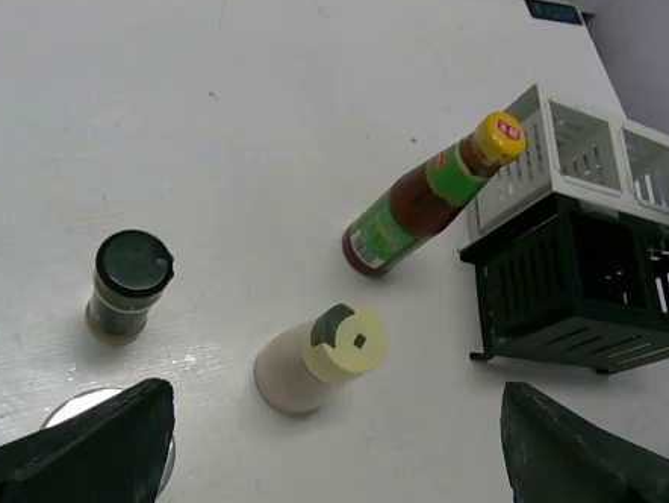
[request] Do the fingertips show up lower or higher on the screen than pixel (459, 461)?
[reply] Higher.
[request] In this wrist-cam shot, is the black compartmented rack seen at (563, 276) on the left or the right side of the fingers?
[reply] Right.
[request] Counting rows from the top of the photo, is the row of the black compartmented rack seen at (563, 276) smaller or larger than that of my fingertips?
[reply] Smaller.
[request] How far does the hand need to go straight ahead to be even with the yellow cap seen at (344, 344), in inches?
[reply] Approx. 5.8 in.
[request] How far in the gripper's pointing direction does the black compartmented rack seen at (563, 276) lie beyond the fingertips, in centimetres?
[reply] Approx. 24.6 cm.
